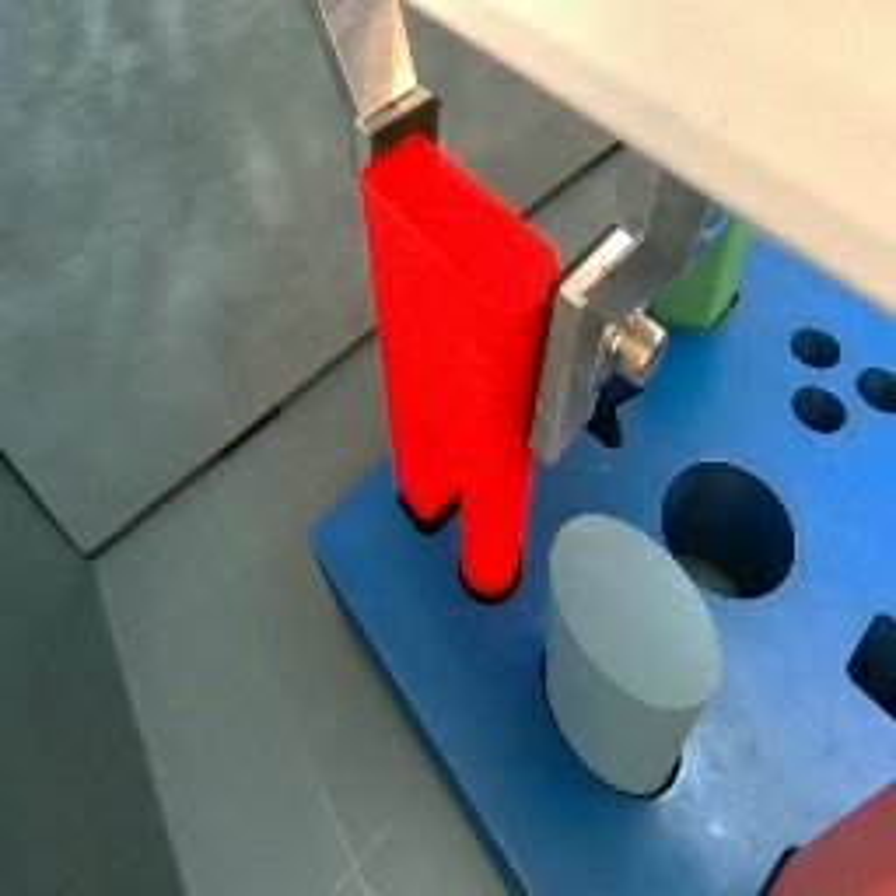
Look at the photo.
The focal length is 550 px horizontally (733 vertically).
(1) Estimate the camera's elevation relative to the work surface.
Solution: It's 22.0 centimetres up.
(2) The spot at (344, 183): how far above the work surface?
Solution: It's 5.4 centimetres up.
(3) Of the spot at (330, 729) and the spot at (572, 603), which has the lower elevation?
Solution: It's the spot at (330, 729).
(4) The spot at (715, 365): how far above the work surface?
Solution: Its height is 5.0 centimetres.
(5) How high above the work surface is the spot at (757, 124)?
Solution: It's 18.9 centimetres up.
